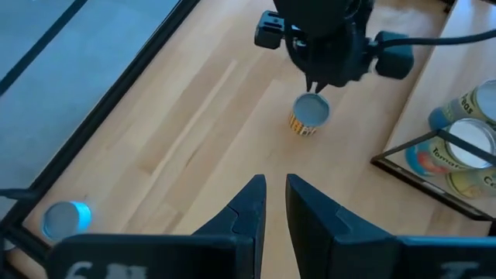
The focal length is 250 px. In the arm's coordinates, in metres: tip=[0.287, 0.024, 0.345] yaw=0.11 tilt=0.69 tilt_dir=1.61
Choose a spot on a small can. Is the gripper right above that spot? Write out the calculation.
Small can: at (474, 105)
Where the gripper would land: (245, 219)
Error right in the picture: about 0.314 m
Error up in the picture: about 0.145 m
Picture right, in the arm's axes = (cos(yaw), sin(yaw)) = (cos(0.11), sin(0.11)) = (0.994, 0.110)
Picture up, in the arm's axes = (-sin(yaw), cos(yaw)) = (-0.110, 0.994)
Move = error right * picture right + error up * picture up = 0.314 * (0.994, 0.110) + 0.145 * (-0.110, 0.994) = (0.296, 0.179) m
New position = tip + move = (0.287, 0.024) + (0.296, 0.179) = (0.583, 0.203) m
Length of the move = sqrt(0.296^2 + 0.179^2) = 0.346 m
Lined up (within 0.02 m)? 0.346 >= 0.02, so no
